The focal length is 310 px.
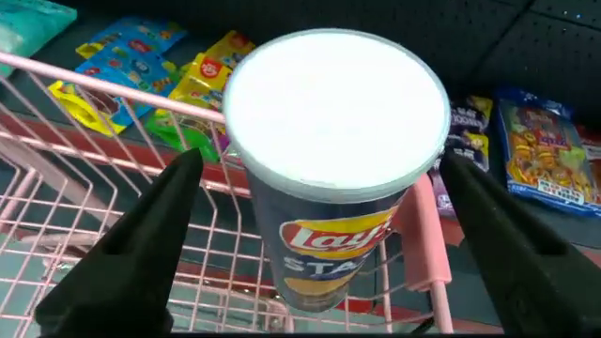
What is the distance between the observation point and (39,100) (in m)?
0.399

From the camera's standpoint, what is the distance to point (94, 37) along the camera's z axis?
47.1cm

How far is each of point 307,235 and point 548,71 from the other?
0.646 m

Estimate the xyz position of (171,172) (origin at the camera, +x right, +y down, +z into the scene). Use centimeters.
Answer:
(-4.6, -0.1, 10.7)

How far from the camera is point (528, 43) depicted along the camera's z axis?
1.659ft

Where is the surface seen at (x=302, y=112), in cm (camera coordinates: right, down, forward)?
(0.0, -1.9, 9.4)

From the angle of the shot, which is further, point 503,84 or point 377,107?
point 503,84

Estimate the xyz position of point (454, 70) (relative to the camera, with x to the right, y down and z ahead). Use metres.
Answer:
(0.279, -0.193, 0.565)

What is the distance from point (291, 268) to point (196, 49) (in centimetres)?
49.3

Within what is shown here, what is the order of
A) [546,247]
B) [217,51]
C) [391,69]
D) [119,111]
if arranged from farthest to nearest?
[217,51] → [119,111] → [391,69] → [546,247]

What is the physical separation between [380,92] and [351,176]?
0.032 meters

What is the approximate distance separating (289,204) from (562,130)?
64.2cm

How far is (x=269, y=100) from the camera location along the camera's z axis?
0.096m

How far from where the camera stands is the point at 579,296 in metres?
0.068

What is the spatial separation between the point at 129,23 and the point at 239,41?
17.8 cm

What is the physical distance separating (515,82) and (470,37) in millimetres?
140

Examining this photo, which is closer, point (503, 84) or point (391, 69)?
point (391, 69)

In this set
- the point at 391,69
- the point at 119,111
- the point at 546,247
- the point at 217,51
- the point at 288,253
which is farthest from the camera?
the point at 217,51

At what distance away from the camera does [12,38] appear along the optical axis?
41.8 centimetres

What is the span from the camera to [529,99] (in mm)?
560

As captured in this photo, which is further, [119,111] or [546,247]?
[119,111]

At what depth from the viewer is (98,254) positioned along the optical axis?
7.7cm

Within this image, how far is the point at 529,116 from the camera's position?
0.533 meters
